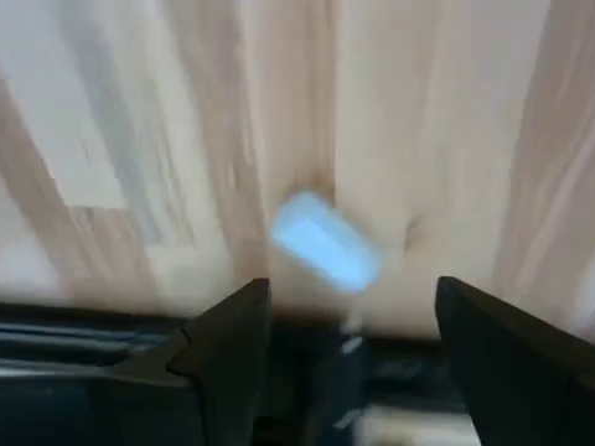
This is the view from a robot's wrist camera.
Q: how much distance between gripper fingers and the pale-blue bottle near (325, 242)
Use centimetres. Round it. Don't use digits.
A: Twelve centimetres
